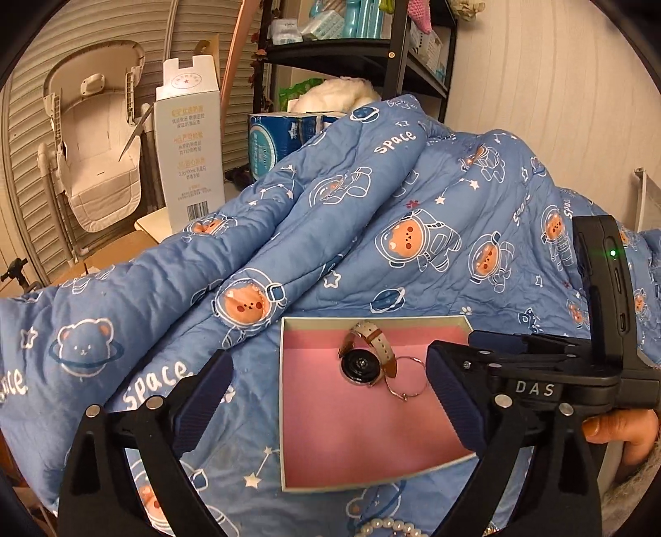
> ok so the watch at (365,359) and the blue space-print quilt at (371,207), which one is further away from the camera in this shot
the blue space-print quilt
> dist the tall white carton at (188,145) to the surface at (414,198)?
approx. 374 mm
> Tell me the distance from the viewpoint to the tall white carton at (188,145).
approx. 332 mm
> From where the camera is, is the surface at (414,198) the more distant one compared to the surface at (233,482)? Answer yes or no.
yes
